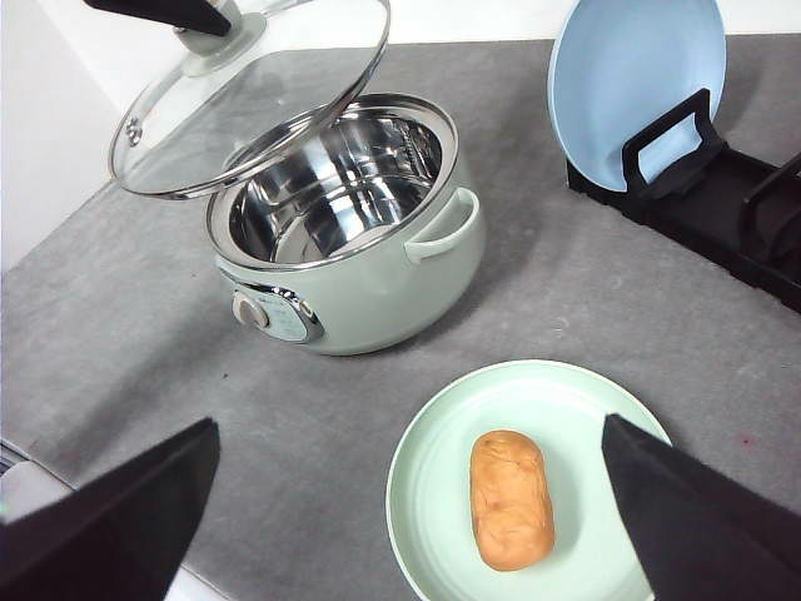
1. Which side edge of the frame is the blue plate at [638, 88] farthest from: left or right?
Left.
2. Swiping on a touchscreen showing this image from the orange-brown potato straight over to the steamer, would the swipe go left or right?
Left.
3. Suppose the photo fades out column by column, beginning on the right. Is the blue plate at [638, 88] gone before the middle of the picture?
Yes.
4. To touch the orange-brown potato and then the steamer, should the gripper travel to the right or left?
Left.
